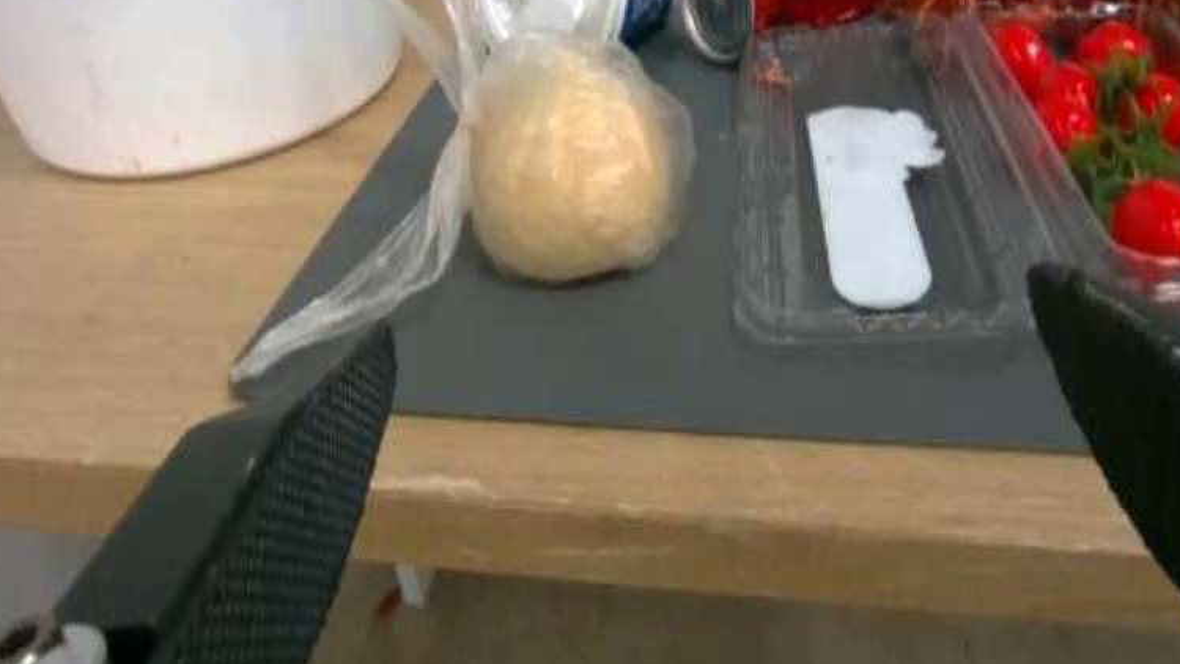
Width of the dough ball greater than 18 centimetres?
No.
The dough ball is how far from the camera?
26.8 centimetres.
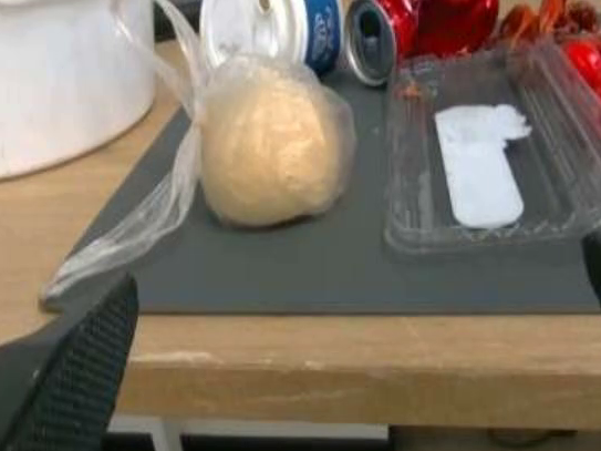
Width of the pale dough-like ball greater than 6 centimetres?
Yes.
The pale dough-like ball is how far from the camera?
27.3 centimetres.
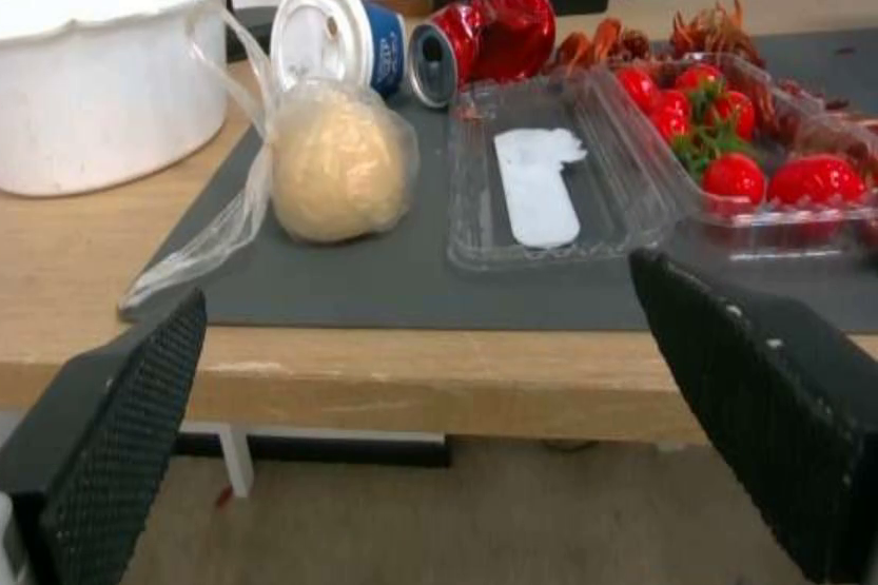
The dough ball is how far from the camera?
27.2 centimetres.
